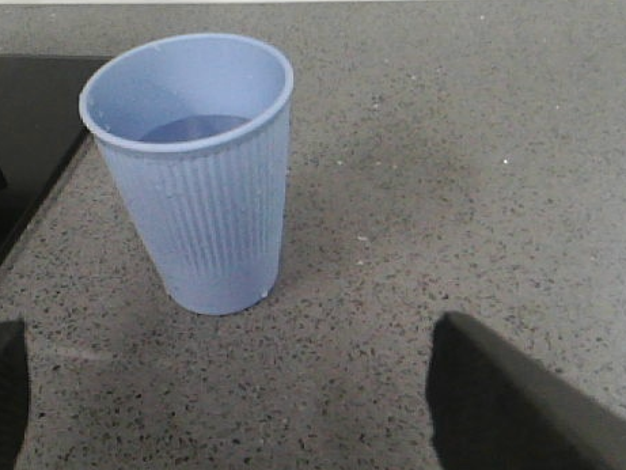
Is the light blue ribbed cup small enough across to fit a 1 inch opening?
No.
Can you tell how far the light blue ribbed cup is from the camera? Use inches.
9.2 inches.
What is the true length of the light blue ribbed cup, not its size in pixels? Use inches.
4.7 inches.
